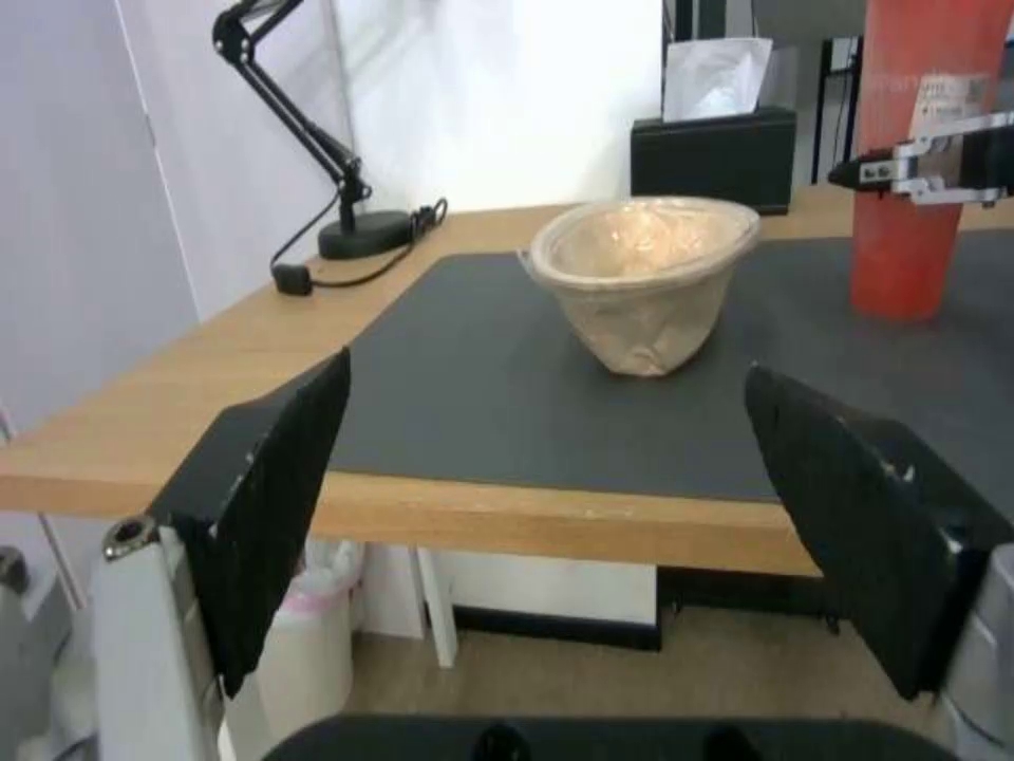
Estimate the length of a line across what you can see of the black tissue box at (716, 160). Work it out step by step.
True size ≈ 19.4 cm
Opposite edges: (631, 160), (792, 160)
Size in pixels = 792 − 631 = 161 px
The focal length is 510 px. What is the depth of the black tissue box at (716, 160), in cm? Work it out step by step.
Depth = focal length × true size / size in pixels = 510 × 19.4 / 161 = 61.5 cm
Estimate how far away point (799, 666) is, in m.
1.08
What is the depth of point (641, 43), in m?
0.76
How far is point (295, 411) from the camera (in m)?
0.10
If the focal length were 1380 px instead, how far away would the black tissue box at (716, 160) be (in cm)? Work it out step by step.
Depth = focal length × true size / size in pixels = 1380 × 19.4 / 161 = 166.3 cm
